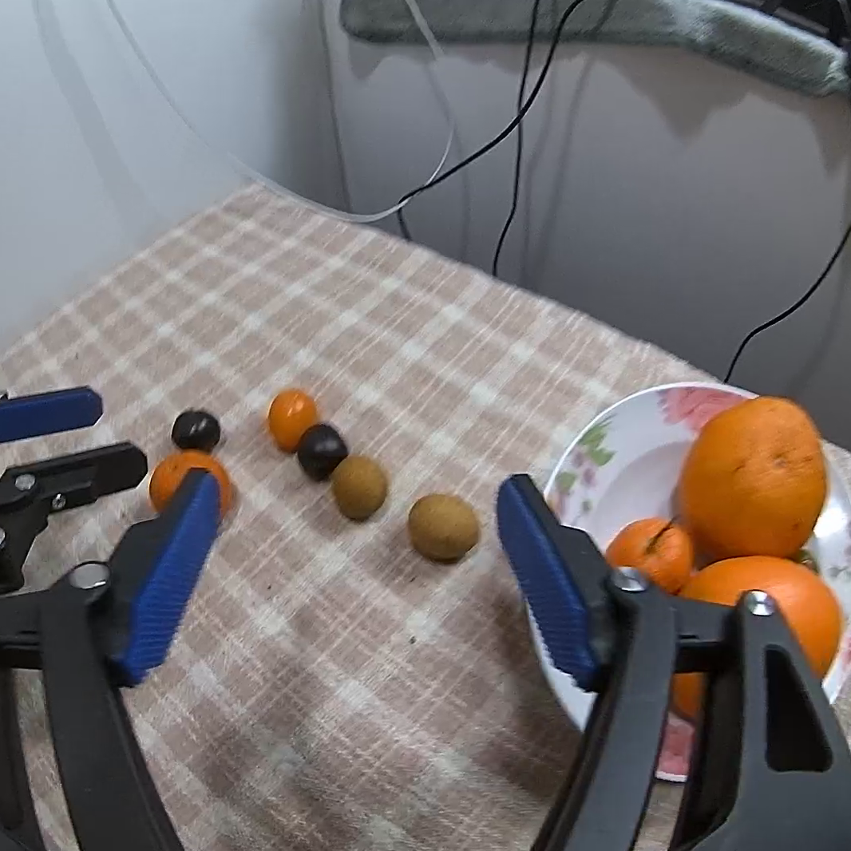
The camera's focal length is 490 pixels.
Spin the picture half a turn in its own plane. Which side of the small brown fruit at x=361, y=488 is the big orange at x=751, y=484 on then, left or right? Left.
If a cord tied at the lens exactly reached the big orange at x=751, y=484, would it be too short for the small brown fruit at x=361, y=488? Yes.
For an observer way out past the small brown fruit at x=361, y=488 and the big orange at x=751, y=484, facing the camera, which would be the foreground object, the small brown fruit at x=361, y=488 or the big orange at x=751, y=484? The small brown fruit.
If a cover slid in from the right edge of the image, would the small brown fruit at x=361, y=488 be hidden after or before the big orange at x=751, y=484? After.
